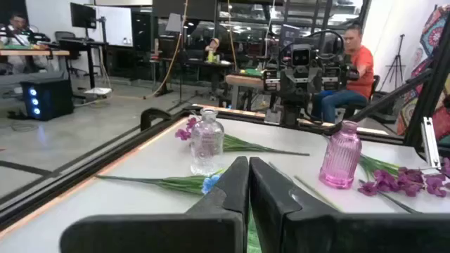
Q1. Length of the vase seen at [342, 154] (longest side)? Reply in plain English.
A1. Roughly 5.3 inches.

